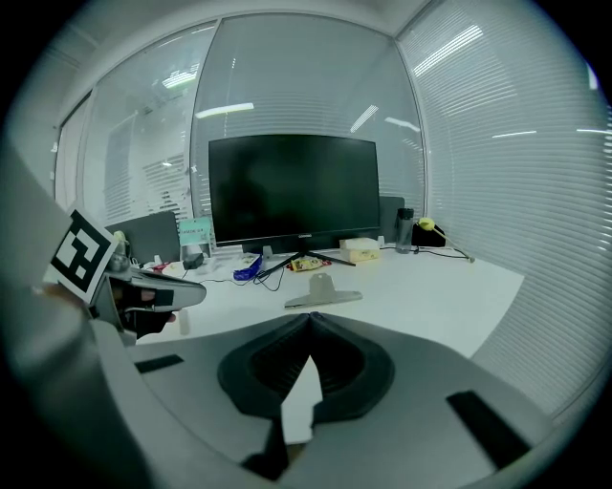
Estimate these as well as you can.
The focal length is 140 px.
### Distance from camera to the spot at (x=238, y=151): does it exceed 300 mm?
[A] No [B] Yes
[B]

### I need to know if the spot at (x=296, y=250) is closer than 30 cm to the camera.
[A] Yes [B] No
[B]

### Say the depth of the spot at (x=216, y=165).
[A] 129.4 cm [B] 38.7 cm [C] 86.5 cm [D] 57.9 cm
[B]

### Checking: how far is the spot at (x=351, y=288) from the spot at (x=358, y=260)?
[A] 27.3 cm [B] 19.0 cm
[B]

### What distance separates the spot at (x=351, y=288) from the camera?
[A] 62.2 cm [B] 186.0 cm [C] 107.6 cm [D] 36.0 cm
[D]

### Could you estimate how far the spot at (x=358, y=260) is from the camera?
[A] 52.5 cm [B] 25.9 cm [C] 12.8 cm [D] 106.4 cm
[A]

